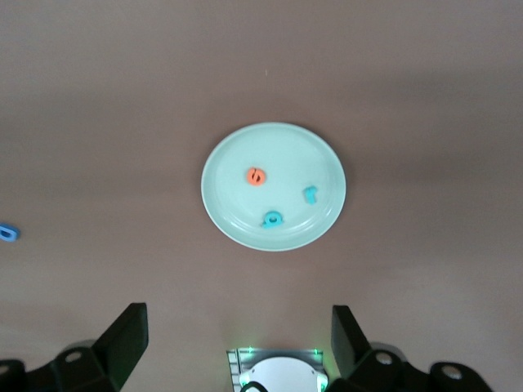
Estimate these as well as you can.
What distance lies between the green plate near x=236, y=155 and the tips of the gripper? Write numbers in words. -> twelve inches
